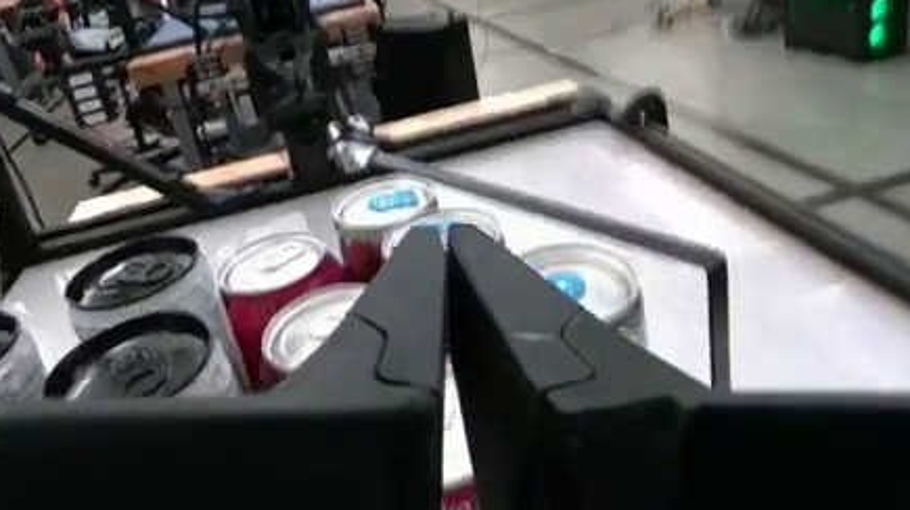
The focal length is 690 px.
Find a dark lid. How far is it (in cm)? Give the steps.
Pixel: (128, 276)
Edge pixels: (72, 302), (192, 242)
Apparent size = √((192 - 72)² + (302 - 242)²) = 134 px
Physical size ≈ 5.2 cm
Distance from the camera = focal length · physical size / apparent size = 690 · 5.2 / 134 = 26.8 cm
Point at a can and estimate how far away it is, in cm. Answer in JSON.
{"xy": [155, 356], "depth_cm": 22.4}
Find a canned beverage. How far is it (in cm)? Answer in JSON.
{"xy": [383, 203], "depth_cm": 33.9}
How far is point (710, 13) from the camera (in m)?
4.390
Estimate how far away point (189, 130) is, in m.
2.427
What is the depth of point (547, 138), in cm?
83.6
